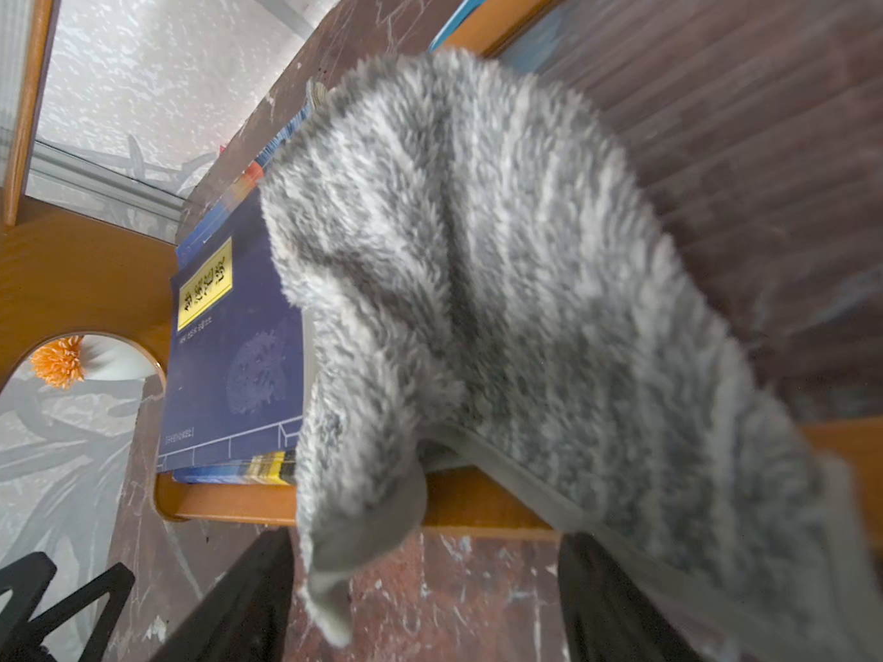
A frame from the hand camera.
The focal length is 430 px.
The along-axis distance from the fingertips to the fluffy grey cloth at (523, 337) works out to 30 mm.
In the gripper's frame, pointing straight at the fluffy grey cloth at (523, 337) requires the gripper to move up.
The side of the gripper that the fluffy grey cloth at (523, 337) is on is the right.
